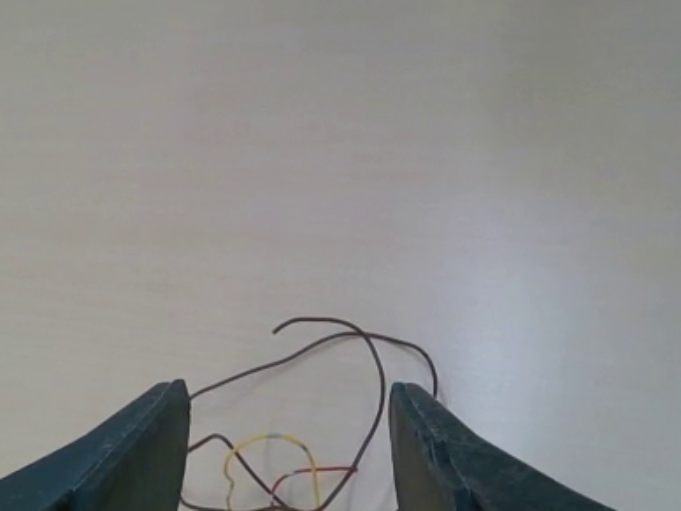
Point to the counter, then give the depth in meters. x=590, y=151, 0.339 m
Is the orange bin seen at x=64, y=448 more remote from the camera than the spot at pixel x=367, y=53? no orange bin in this image
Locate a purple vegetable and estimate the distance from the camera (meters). purple vegetable not found
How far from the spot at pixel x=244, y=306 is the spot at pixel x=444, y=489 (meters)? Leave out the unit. 0.273
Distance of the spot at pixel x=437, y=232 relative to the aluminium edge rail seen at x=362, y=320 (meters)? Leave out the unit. no aluminium edge rail in view
